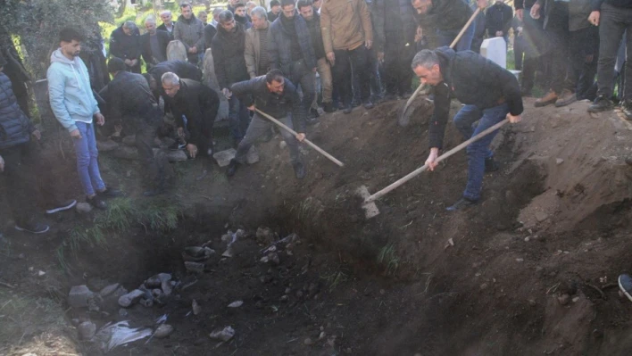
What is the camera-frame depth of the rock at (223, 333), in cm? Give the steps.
Opposite edges: (210, 338), (234, 329)
True size parallel to the image plane: about 27.2 cm
Size in the image = sqrt((234 - 210)^2 + (338 - 329)^2) = 26 px
Focal length: about 520 px
Distance from the camera = focal length * true size / size in the image = 520 * 27.2 / 26 = 544.0 cm
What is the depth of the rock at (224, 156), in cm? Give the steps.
Opposite edges: (212, 156), (234, 156)
True size parallel to the image plane: about 34.7 cm
Size in the image = 234 - 212 = 22 px
Distance from the camera = focal length * true size / size in the image = 520 * 34.7 / 22 = 820.2 cm
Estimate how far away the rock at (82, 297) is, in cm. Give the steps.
Opposite edges: (67, 296), (93, 296)
True size parallel to the image plane: about 29.5 cm
Size in the image = 93 - 67 = 26 px
Distance from the camera = focal length * true size / size in the image = 520 * 29.5 / 26 = 590.0 cm
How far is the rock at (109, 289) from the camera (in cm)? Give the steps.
Opposite edges: (99, 295), (119, 284)
True size parallel to the image plane: about 28.8 cm
Size in the image = sqrt((119 - 99)^2 + (295 - 284)^2) = 23 px
Distance from the camera = focal length * true size / size in the image = 520 * 28.8 / 23 = 651.1 cm
